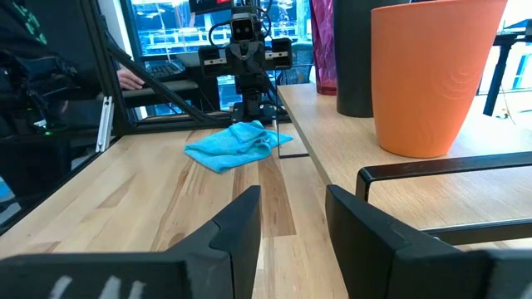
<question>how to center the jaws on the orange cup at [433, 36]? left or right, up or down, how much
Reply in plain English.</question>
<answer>8 centimeters to the right and 6 centimeters up in the tool frame.</answer>
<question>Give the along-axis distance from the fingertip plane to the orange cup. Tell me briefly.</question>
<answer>Estimated 8 centimeters.</answer>
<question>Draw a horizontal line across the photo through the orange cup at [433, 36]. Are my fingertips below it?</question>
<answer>Yes.</answer>
